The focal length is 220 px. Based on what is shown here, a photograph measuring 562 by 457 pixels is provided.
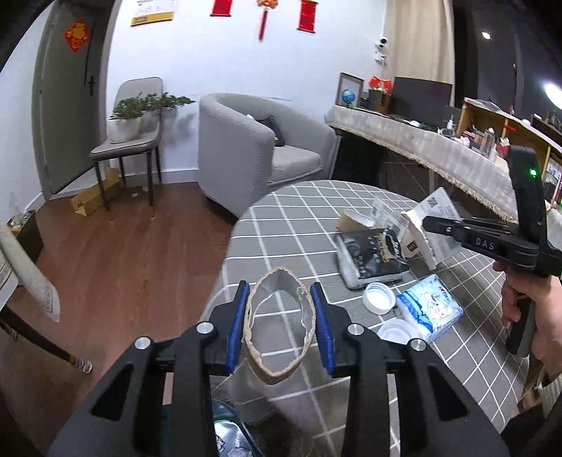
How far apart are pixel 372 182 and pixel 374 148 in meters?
0.322

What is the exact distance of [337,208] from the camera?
0.314 m

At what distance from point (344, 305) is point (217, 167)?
38.52 inches

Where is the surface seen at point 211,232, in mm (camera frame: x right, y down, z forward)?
(-344, 1, 1062)

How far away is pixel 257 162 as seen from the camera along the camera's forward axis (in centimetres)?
82.2

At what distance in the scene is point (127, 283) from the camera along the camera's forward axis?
2.330 feet

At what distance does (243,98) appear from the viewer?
3.921ft

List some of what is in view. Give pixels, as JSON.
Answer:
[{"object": "torn brown cardboard ring", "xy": [277, 330]}]

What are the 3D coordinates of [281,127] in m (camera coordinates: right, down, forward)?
(0.017, -0.687, 1.294)

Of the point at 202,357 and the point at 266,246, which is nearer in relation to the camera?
the point at 202,357

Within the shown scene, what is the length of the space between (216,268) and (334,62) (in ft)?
5.535

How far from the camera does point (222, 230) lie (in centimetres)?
109.4

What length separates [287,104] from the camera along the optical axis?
1.410 m

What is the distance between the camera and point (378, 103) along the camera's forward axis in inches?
54.70

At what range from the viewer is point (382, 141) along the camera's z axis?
1094mm

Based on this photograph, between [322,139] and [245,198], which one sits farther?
[322,139]

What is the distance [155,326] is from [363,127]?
153.3cm

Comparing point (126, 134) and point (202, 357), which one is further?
point (126, 134)
